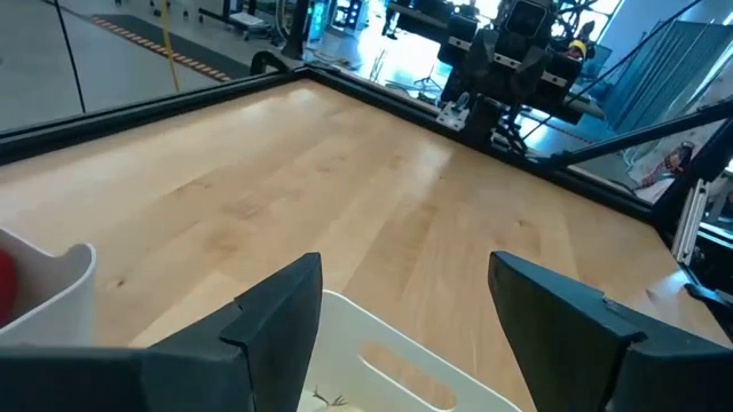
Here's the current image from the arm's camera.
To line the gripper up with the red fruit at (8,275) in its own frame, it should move 8.2 in left and 1.8 in down.
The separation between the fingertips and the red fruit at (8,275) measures 8.9 in.
